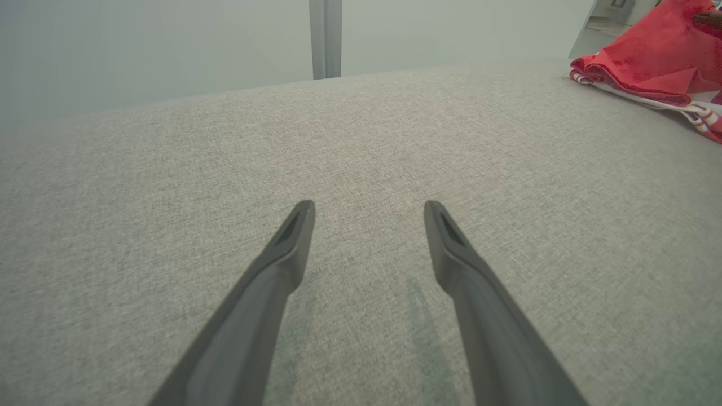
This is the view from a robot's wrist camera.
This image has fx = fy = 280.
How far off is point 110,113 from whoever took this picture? 25.0 cm
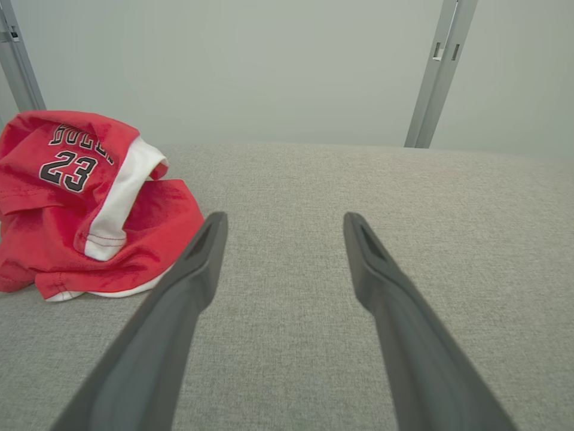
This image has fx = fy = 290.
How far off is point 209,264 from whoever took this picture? 8.2 cm
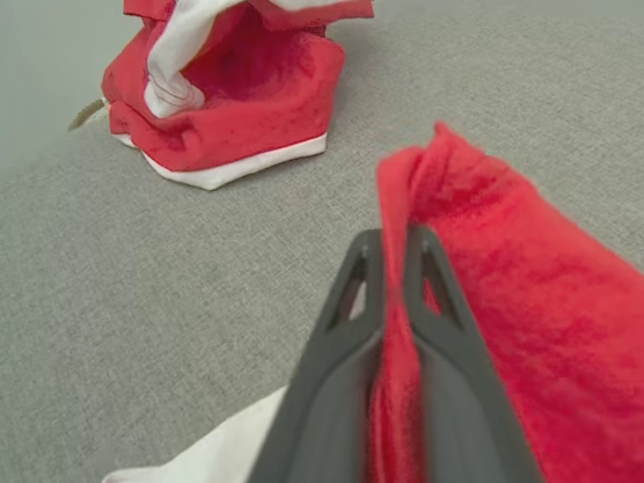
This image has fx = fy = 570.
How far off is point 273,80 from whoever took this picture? 30.7 cm
